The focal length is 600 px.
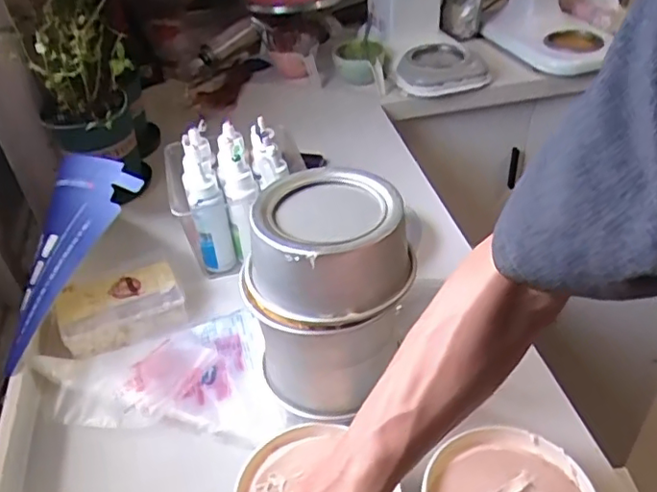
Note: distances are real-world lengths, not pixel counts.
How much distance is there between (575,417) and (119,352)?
57.7 cm

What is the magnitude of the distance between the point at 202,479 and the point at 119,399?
0.465ft

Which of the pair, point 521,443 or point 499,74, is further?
point 499,74

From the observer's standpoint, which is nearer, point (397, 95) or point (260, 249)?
point (260, 249)

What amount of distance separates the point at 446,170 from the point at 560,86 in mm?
345

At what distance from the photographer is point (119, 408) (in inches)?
28.79

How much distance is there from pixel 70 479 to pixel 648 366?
3.249 feet

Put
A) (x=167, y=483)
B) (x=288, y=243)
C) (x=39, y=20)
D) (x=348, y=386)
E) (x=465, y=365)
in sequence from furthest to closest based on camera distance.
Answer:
(x=39, y=20)
(x=167, y=483)
(x=348, y=386)
(x=288, y=243)
(x=465, y=365)

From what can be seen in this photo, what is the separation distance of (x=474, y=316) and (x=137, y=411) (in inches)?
18.63

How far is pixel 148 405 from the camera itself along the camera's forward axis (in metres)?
0.72

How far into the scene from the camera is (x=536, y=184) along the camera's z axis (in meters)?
0.36

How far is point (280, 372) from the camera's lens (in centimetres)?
62.3

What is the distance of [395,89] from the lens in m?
1.38

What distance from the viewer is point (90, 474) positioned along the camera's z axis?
701 mm

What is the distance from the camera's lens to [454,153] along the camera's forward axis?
1.46 meters

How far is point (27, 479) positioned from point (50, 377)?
12.7 centimetres

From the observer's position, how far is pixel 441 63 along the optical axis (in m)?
1.43

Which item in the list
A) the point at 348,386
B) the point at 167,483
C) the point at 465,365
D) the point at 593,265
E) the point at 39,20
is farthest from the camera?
the point at 39,20

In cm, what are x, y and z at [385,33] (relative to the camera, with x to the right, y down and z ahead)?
(13.8, -51.2, 145.7)

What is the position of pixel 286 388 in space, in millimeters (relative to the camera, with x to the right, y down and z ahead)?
(-44, 151, 640)

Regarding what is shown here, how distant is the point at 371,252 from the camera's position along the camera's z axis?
51.5cm

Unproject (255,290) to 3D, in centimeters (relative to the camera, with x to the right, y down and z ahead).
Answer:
(-6.9, 4.2, 57.0)

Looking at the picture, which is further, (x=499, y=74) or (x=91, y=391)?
(x=499, y=74)
